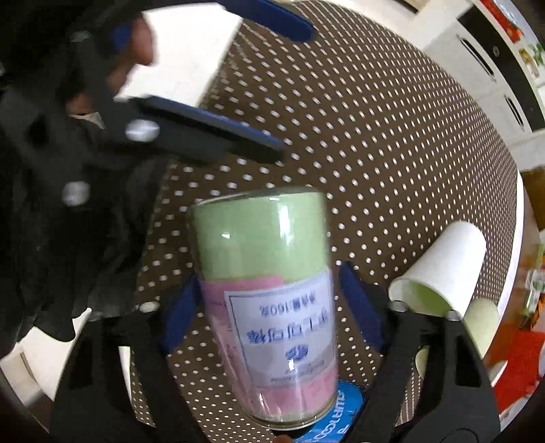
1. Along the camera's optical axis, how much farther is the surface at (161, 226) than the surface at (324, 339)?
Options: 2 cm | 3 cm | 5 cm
5 cm
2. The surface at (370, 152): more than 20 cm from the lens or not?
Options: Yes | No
No
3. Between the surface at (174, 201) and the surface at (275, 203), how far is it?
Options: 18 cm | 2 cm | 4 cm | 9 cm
9 cm
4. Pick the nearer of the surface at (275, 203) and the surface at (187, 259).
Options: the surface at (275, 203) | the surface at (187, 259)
the surface at (275, 203)
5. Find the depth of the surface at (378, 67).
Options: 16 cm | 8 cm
16 cm
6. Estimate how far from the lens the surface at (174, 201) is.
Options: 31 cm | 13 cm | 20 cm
13 cm
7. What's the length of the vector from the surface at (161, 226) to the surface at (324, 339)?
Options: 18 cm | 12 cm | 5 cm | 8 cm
12 cm
